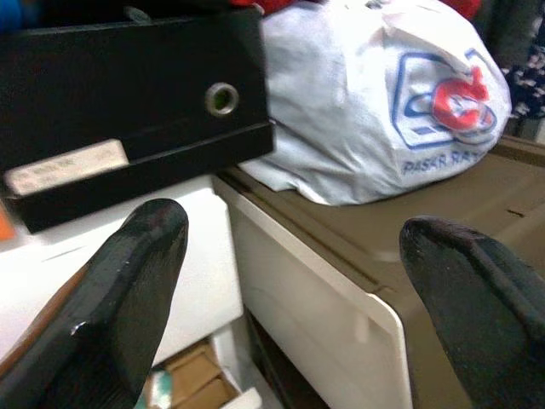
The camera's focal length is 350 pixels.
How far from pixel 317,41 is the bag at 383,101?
9.5 cm
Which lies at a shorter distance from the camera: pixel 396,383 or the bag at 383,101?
pixel 396,383
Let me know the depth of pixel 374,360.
28.0 cm
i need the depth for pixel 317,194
39.3 cm
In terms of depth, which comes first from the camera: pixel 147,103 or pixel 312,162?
pixel 147,103
